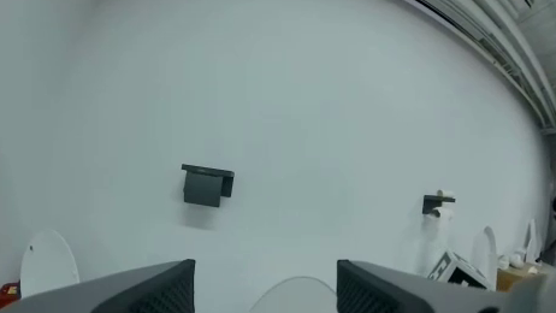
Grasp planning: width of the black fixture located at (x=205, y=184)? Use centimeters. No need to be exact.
12 centimeters
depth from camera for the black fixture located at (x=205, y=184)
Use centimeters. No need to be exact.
60 centimeters
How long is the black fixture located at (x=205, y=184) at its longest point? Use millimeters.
178 millimeters
